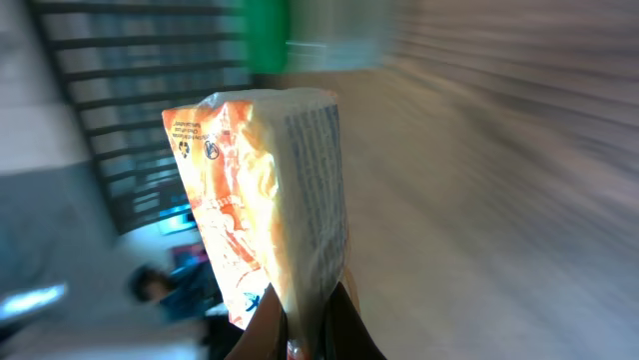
* **camera depth of the spot at pixel (175, 72) (centimetres):** 43
* **lens-to-spot at pixel (148, 119) distance (centimetres):** 44
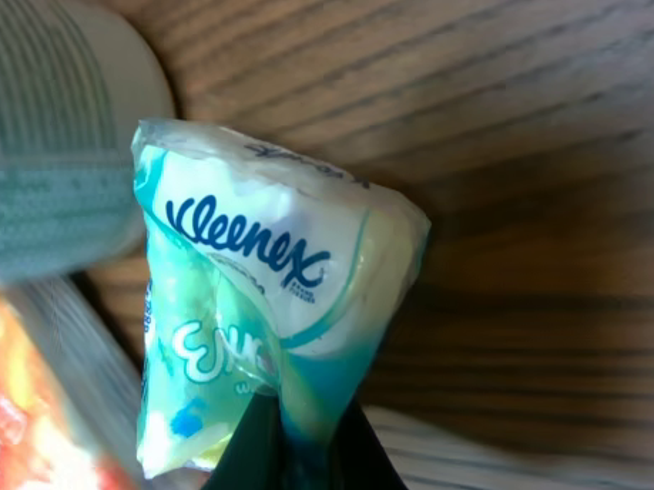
* **camera depth of the spot at pixel (328, 425) (centimetres):** 7
* **lens-to-spot at pixel (30, 126) distance (centimetres):** 8
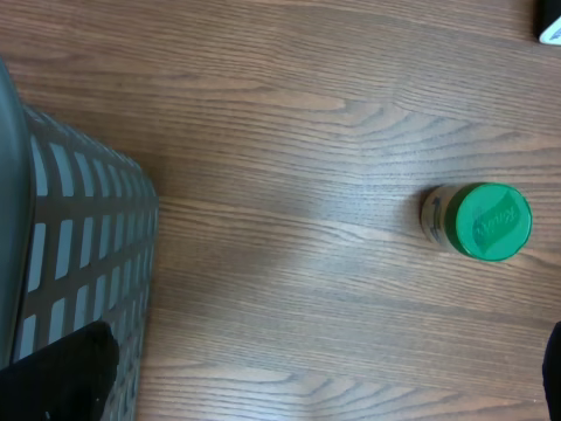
* **camera depth of the spot at pixel (304, 131) (centimetres):** 38
* **lens-to-spot at pixel (63, 301) distance (centimetres):** 18
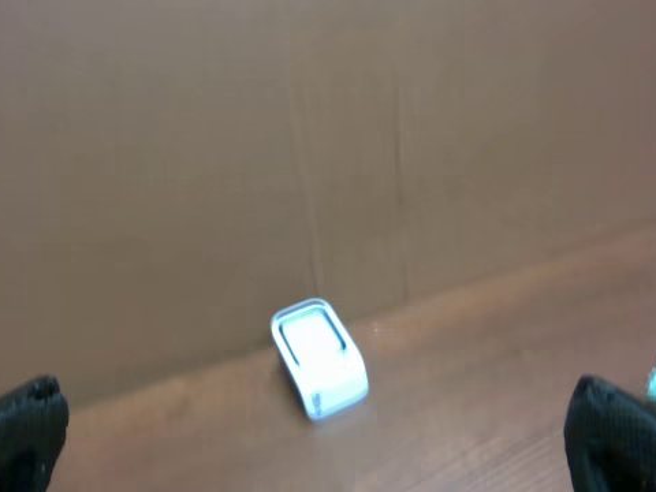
* **camera depth of the spot at pixel (515, 189) (centimetres):** 71
* **lens-to-spot at pixel (319, 37) distance (centimetres):** 51
